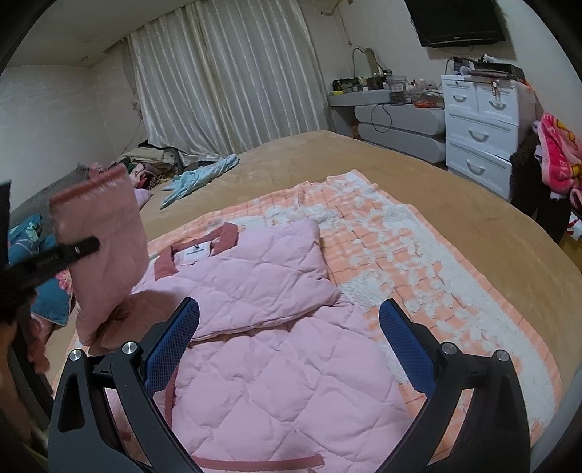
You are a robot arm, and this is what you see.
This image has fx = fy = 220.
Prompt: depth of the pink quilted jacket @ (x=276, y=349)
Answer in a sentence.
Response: The scene depth at the pink quilted jacket @ (x=276, y=349) is 25.4 centimetres.

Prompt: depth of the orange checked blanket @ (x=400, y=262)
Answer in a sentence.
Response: The scene depth at the orange checked blanket @ (x=400, y=262) is 33.2 centimetres.

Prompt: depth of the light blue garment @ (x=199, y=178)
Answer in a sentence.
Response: The scene depth at the light blue garment @ (x=199, y=178) is 109.9 centimetres.

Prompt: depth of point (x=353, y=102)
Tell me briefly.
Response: The scene depth at point (x=353, y=102) is 194.6 centimetres.

